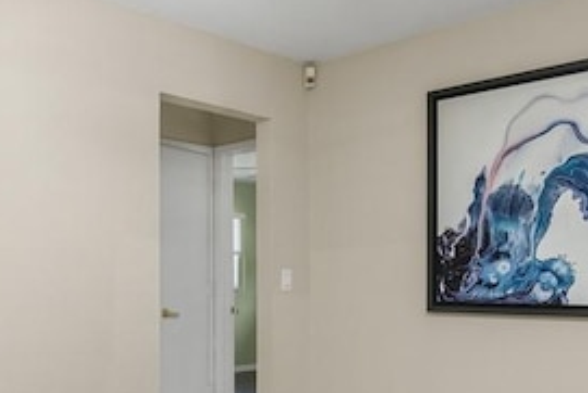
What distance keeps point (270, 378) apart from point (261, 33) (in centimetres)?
193

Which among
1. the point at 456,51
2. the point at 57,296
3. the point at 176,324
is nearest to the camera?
the point at 57,296

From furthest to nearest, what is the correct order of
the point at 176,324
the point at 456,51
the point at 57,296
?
the point at 176,324
the point at 456,51
the point at 57,296

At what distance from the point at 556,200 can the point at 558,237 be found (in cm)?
17

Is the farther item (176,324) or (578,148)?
(176,324)

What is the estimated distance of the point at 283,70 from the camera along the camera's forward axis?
4210 millimetres

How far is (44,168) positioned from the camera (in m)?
2.94

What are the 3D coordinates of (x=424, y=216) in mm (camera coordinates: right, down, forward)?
(681, 118, 3804)

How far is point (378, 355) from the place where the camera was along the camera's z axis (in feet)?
12.8

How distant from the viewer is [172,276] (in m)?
4.74

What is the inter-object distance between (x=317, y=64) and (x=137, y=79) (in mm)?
1337

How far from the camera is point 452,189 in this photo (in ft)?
12.1

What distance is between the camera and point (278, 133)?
4.17 meters

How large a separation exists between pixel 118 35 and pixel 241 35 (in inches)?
29.6

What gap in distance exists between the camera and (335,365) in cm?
407

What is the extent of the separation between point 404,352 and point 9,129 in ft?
7.62

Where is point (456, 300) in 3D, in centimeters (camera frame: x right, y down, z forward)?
(82, 54, 360)

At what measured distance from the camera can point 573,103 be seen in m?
3.34

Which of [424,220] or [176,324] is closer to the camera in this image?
[424,220]

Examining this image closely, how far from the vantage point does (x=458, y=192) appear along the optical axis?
3658 millimetres

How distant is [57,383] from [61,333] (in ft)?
0.72

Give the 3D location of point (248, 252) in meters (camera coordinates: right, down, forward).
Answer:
(-0.58, 0.71, 8.45)

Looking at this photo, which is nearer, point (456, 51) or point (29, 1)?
point (29, 1)
